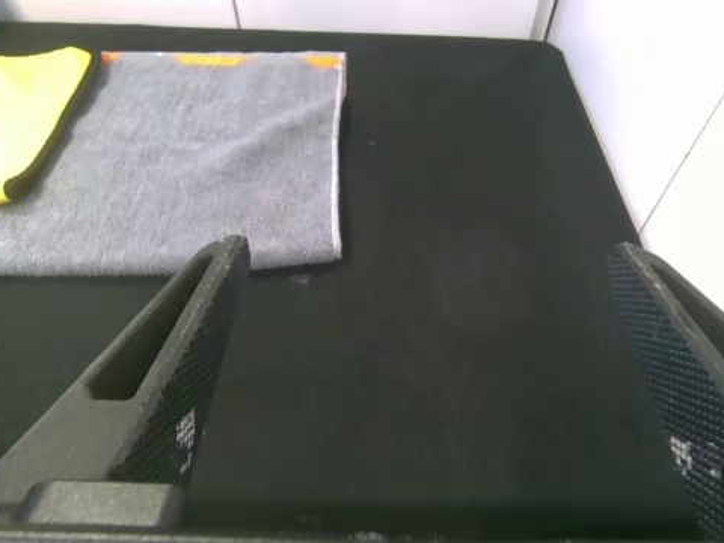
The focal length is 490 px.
Tell me the distance between pixel 320,208 and pixel 293,153. I need it in inches. No need to be exact. Number only. Answer: 3
Is it the case that pixel 352,32 is closer to the camera than pixel 581,373? True or false? Answer: false
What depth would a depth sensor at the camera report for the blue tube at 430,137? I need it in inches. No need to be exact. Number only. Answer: no blue tube in view
Give a pixel on the grey towel, and its distance along the optical axis in inches. Answer: 180,166, 19 in
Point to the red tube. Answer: no red tube in view
